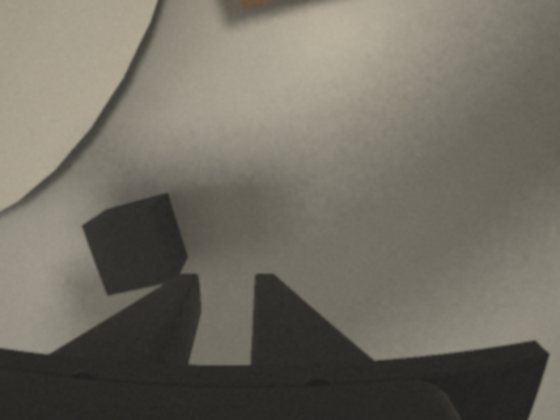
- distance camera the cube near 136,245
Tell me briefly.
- Estimated at 14.3 cm.
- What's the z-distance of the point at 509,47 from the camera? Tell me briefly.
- Around 15.7 cm.
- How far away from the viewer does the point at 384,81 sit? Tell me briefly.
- Roughly 16.0 cm.
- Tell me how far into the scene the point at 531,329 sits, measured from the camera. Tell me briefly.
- 18.8 cm.
